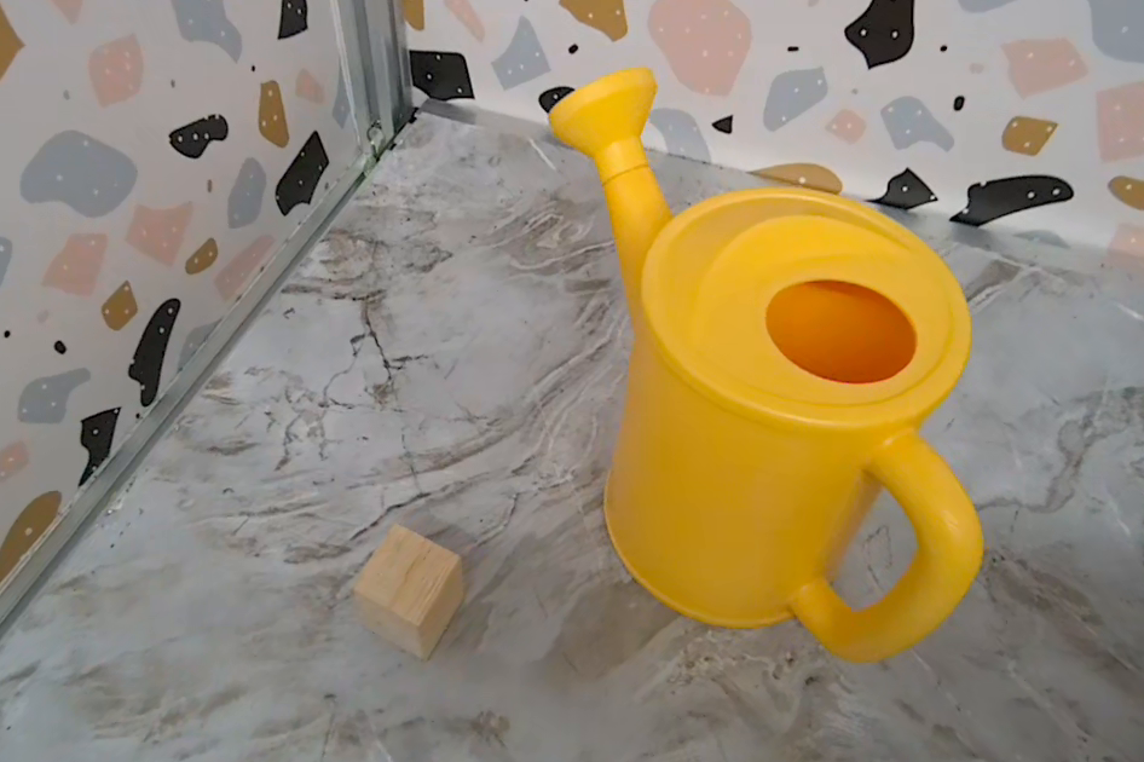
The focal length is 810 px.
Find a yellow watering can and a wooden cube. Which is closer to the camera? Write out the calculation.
Yellow watering can: at (766, 437), depth ≈ 23.0 cm
Wooden cube: at (410, 588), depth ≈ 29.4 cm
Compare the depths: 23.0 < 29.4
Closer: yellow watering can
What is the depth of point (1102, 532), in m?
0.327
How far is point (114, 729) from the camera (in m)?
0.298
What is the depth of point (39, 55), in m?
0.332
